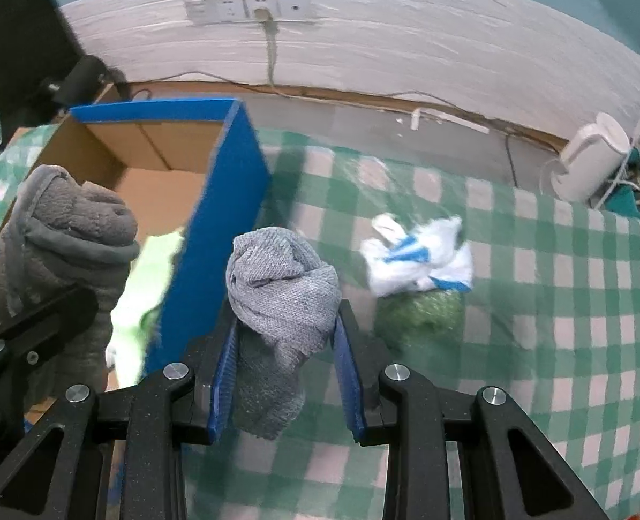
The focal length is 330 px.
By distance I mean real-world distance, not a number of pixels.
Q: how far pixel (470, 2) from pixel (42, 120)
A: About 126.8 centimeters
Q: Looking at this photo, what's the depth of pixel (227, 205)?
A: About 23.2 centimeters
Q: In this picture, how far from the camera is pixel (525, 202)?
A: About 30.8 centimeters
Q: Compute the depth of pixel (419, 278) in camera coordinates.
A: About 27.3 centimeters
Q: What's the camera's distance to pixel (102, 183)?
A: About 33.6 centimeters
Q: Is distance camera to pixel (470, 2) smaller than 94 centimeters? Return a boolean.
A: True
